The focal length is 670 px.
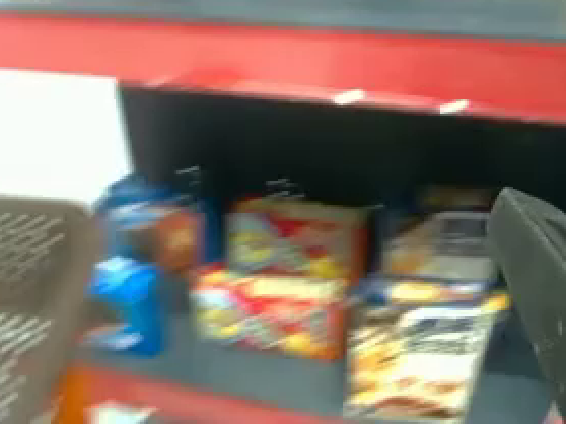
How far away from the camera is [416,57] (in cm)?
39.5

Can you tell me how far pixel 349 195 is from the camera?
703mm

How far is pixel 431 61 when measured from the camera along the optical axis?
0.395 m

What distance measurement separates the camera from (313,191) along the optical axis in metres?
0.704

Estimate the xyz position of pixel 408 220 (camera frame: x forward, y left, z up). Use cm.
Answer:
(62.8, -11.1, -0.8)

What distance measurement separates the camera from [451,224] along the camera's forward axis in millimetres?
622

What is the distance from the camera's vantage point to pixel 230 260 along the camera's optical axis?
0.689m

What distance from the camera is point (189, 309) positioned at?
69.5 cm

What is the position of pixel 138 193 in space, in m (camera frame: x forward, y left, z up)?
(0.696, 0.154, 0.020)

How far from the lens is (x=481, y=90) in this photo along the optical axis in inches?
15.63

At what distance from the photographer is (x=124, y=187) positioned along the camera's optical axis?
0.705 metres
